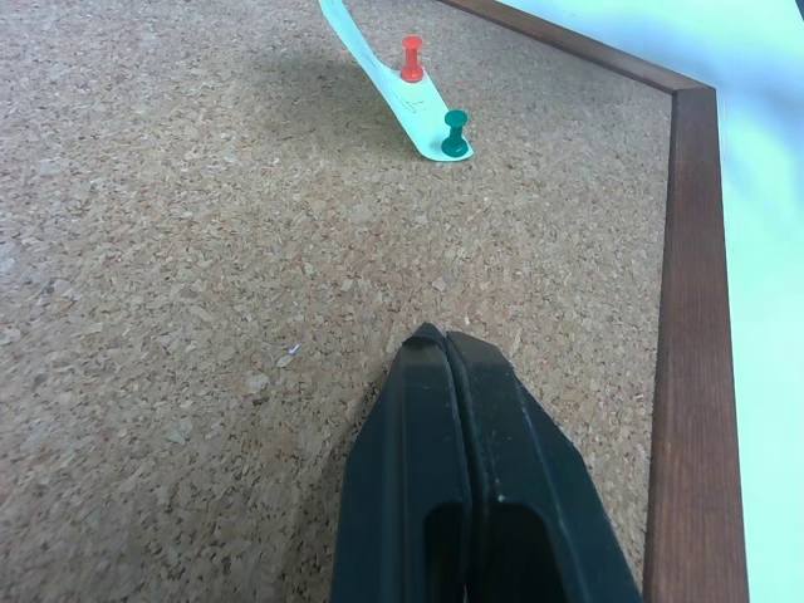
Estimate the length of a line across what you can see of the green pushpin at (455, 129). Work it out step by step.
Physical size ≈ 1.3 cm
Edge pixels: (455, 109), (455, 157)
Size in pixels = 157 - 109 = 48 px
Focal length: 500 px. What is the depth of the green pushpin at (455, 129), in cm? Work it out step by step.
Depth = focal length × physical size / size in pixels = 500 × 1.3 / 48 = 13.5 cm
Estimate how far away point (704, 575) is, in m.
0.088
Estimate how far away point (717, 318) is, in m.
0.129
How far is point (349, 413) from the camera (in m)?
0.093
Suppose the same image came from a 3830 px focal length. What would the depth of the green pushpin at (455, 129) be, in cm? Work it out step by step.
Depth = focal length × physical size / size in pixels = 3830 × 1.3 / 48 = 103.7 cm
